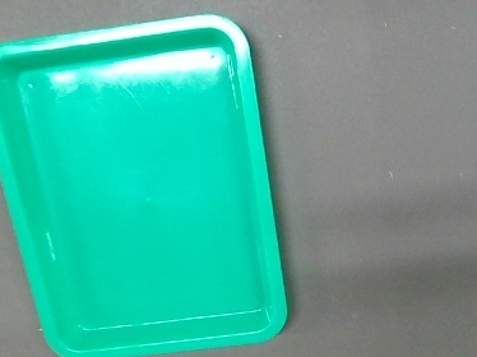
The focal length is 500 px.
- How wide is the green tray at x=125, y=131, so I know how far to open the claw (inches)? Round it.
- 10 in.
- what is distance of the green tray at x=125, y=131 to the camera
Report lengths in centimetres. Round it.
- 50 cm.
